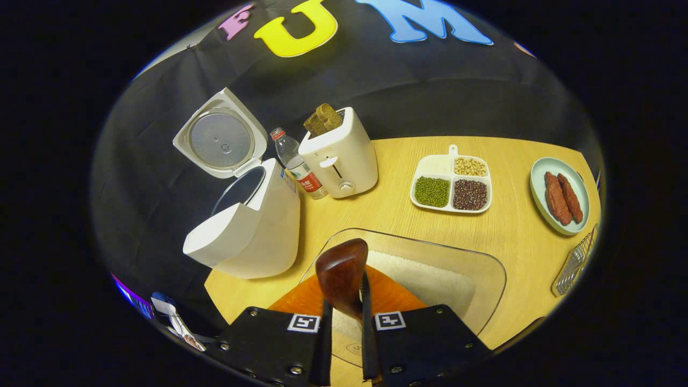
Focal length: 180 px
**Distance from camera: which is greater, the cooker at x=252, y=230 or the dark wooden spoon at x=339, y=271? Answer in a sentence.**
Of the cooker at x=252, y=230 and the dark wooden spoon at x=339, y=271, the more distant from the viewpoint is the cooker.

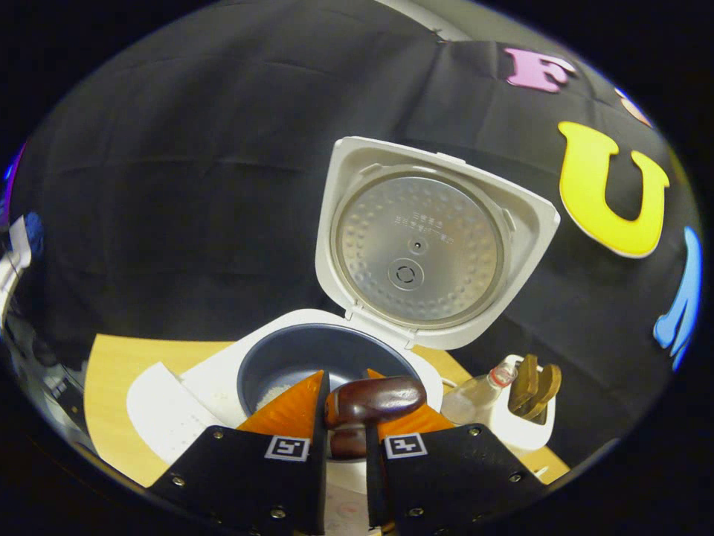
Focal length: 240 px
**Distance from camera: which is greater, pixel x=392, y=442 or pixel x=165, y=271? Answer in a sentence.**
Of pixel x=392, y=442 and pixel x=165, y=271, the more distant from the viewpoint is pixel x=165, y=271.

